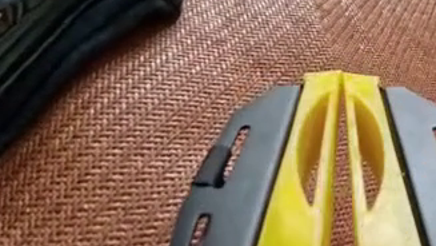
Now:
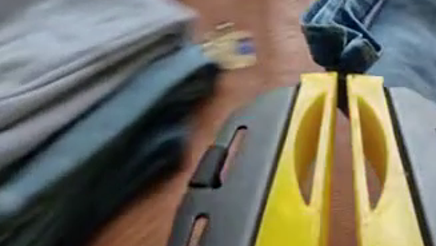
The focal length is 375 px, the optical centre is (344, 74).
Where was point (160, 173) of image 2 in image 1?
[140, 25]
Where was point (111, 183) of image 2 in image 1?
[83, 22]
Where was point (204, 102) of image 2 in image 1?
out of view
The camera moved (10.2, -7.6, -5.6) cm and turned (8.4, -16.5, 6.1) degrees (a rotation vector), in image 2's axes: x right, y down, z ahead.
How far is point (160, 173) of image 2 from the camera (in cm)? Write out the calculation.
In image 1: (140, 25)
Lens distortion: too large to triangulate
Estimated depth ≈ 30.2 cm
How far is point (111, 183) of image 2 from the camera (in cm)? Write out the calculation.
In image 1: (83, 22)
Lens distortion: too large to triangulate
Estimated depth ≈ 26.1 cm
